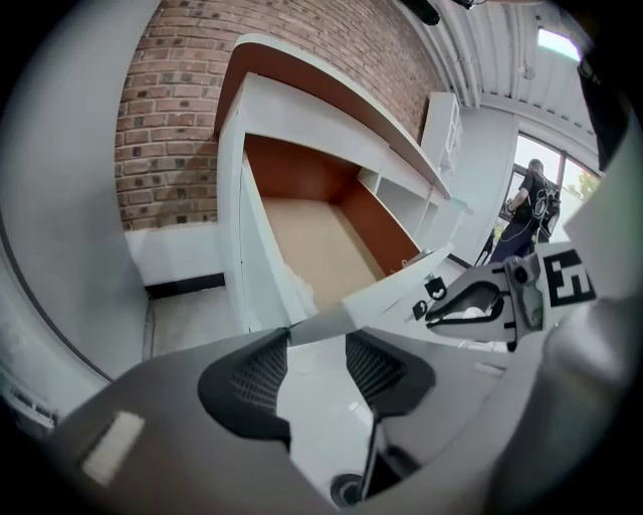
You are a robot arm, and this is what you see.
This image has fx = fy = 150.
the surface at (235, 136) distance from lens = 0.15 metres
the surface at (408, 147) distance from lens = 0.28 metres
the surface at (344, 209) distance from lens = 0.42 metres
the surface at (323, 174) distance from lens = 0.33 metres
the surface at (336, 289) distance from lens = 0.27 metres
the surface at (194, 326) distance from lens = 0.52 metres
